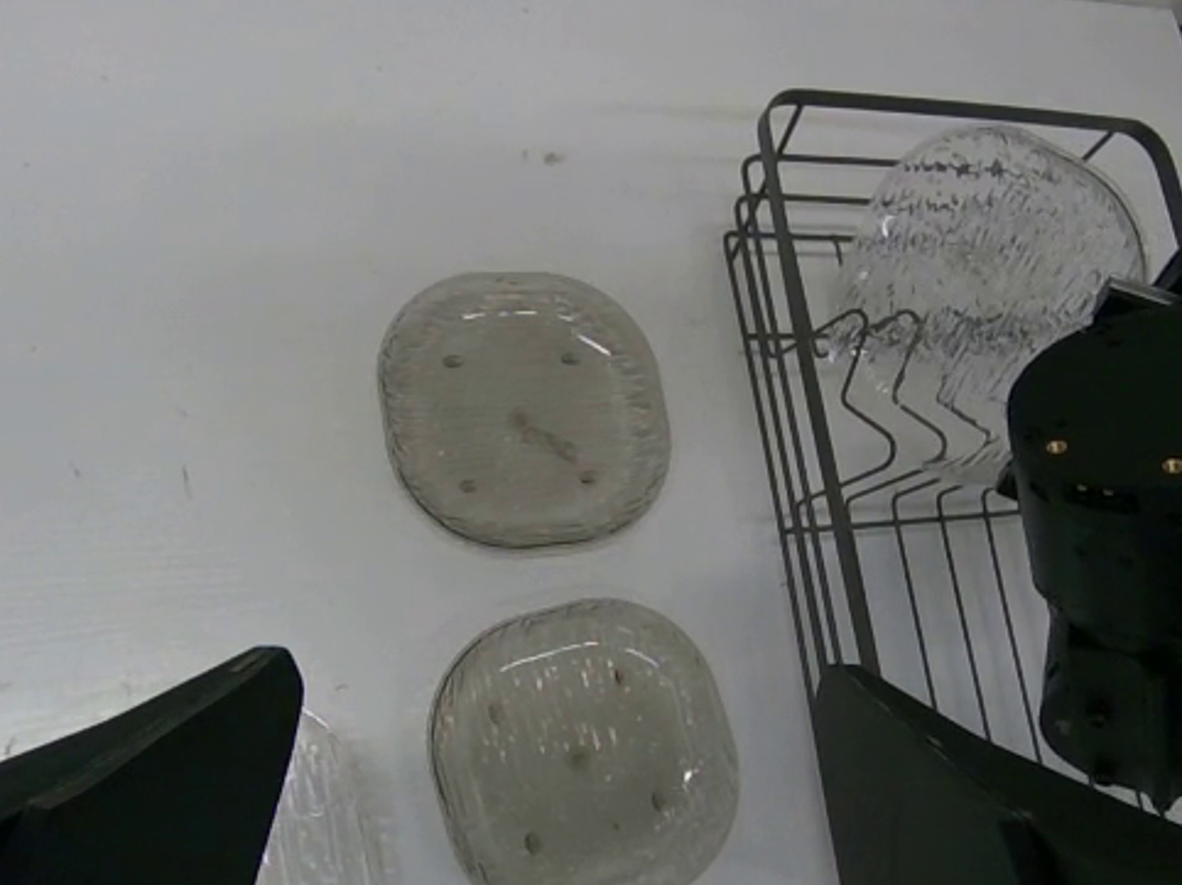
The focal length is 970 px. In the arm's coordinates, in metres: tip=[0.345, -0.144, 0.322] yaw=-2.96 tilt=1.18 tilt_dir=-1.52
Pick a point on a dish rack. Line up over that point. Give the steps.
Dish rack: pixel (911, 582)
Where the gripper would land: (365, 779)
Gap right in the image ≈ 0.289 m
Gap up in the image ≈ 0.116 m
Image right, in the arm's axes = (cos(yaw), sin(yaw)) = (cos(-2.96), sin(-2.96)) = (-0.984, -0.181)
Image up, in the arm's axes = (-sin(yaw), cos(yaw)) = (0.181, -0.984)
Move = gap right × image right + gap up × image up = 0.289 × (-0.984, -0.181) + 0.116 × (0.181, -0.984) = (-0.263, -0.166) m
New position = tip + move = (0.345, -0.144) + (-0.263, -0.166) = (0.082, -0.310) m
Length of the move = √((-0.263)² + (-0.166)²) = 0.311 m
Lined up already (within 0.02 m)? 0.311 ≥ 0.02, so no
